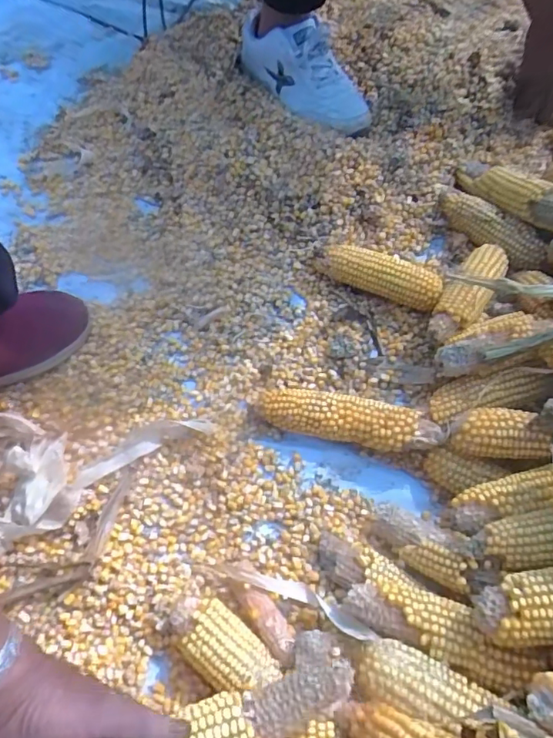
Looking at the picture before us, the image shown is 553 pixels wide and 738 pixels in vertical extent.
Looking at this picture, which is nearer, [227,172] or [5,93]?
[227,172]

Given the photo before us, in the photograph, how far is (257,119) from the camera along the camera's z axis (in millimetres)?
715

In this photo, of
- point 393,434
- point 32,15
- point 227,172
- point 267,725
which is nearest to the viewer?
point 267,725

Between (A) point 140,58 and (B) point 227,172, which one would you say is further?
(A) point 140,58

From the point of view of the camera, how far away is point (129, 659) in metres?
0.47

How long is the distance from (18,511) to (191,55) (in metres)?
0.68

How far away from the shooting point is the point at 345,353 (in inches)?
23.29

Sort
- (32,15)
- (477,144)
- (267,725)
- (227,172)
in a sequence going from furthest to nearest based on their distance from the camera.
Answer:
(32,15), (477,144), (227,172), (267,725)

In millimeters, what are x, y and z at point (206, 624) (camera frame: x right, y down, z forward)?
(-60, 218, 438)

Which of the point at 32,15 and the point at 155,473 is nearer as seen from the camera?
the point at 155,473

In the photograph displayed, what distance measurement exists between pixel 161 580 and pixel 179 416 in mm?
169

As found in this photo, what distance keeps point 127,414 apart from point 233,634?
254mm

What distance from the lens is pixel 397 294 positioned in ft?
2.02

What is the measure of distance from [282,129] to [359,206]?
0.495 feet

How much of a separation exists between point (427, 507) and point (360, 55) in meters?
0.68

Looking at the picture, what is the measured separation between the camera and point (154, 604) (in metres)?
0.48

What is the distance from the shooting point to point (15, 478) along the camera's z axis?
52.2cm

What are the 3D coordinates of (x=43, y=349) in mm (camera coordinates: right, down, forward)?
(-247, -21, 544)

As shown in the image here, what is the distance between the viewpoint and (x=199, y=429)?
0.54 meters

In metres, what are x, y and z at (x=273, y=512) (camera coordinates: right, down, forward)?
(-0.004, 0.146, 0.520)

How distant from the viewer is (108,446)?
0.54 m

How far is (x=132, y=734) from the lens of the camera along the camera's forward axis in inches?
12.23

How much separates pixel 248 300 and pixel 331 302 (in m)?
0.10
